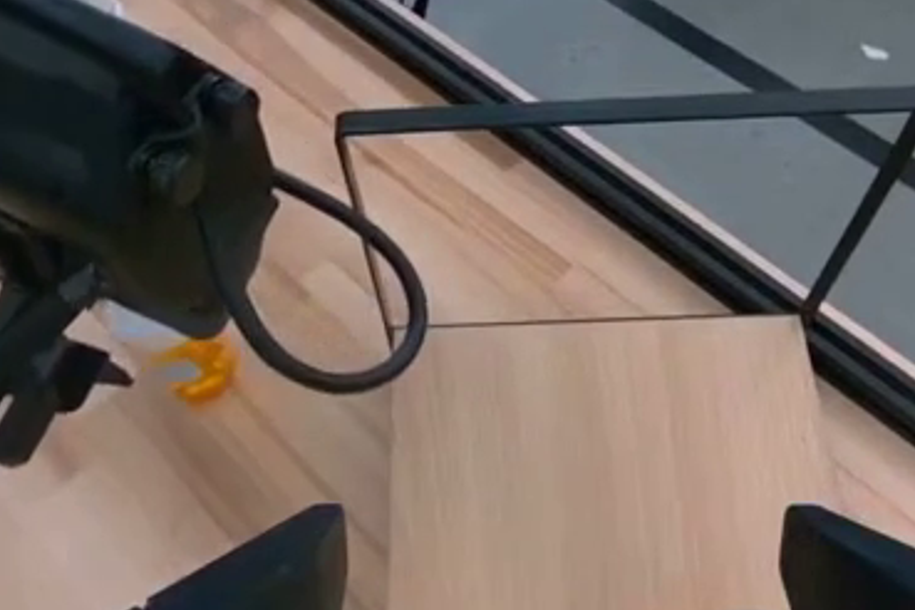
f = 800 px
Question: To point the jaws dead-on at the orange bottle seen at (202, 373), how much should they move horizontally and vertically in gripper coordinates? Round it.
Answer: Left by 0.17 meters; down by 0.08 meters.

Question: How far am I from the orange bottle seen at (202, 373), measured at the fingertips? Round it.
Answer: 0.36 meters.

